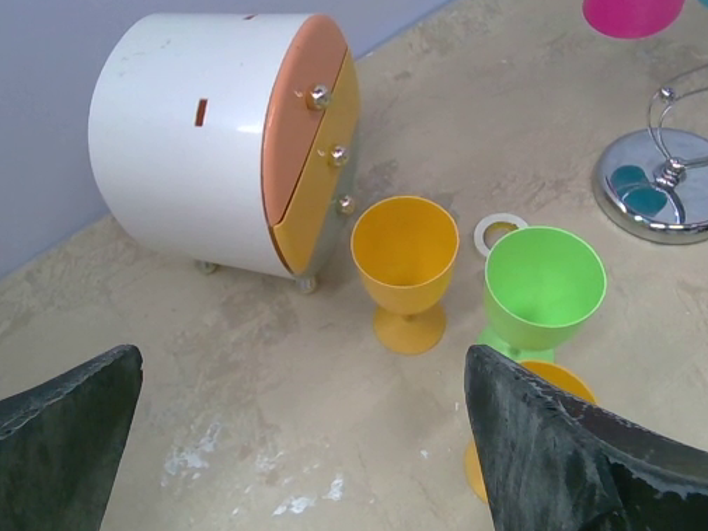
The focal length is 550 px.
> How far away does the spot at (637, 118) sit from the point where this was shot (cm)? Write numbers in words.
sixty-seven centimetres
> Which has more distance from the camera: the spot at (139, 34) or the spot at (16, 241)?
the spot at (16, 241)
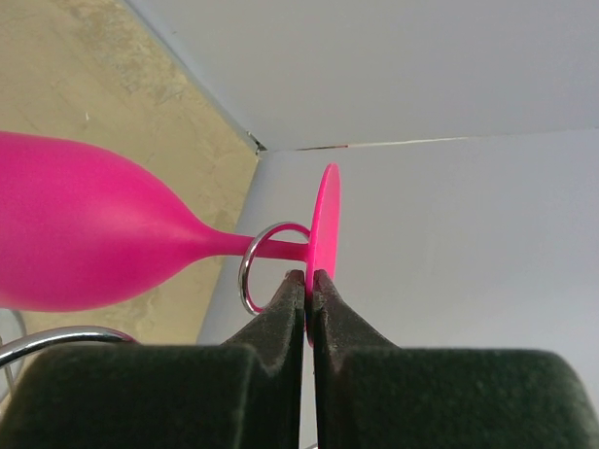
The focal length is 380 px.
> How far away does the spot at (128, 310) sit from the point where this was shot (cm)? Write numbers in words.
forty-eight centimetres
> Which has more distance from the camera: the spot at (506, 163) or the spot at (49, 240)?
the spot at (506, 163)
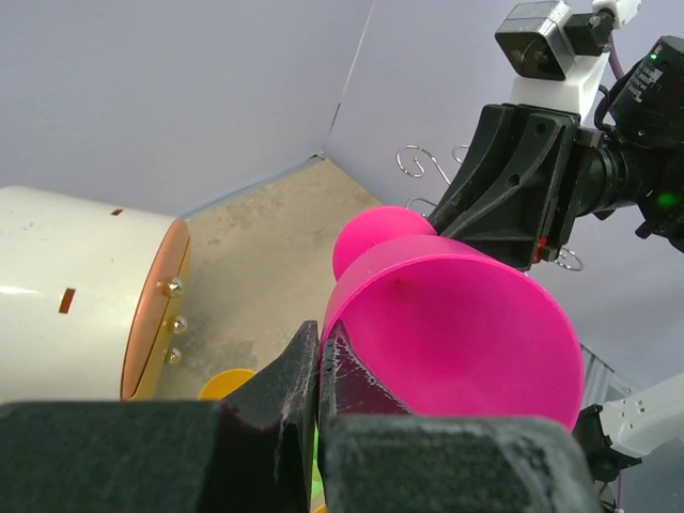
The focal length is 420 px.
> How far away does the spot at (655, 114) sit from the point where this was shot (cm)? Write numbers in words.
twenty-seven centimetres
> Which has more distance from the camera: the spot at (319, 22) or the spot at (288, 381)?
the spot at (319, 22)
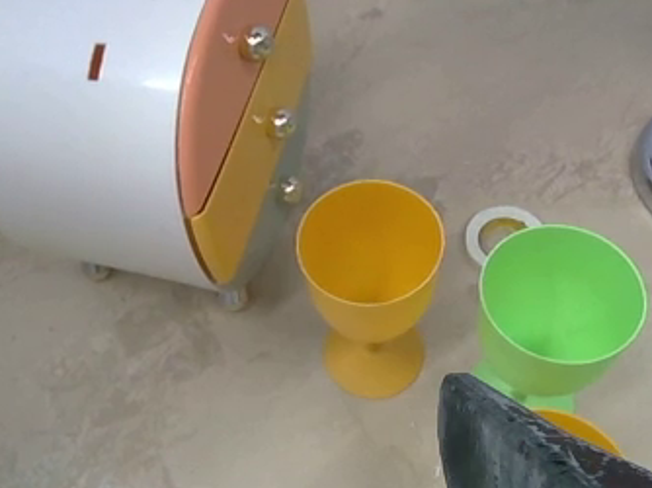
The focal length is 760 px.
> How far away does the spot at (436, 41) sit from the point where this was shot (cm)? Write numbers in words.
seventy-five centimetres
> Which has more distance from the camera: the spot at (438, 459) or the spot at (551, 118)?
the spot at (551, 118)
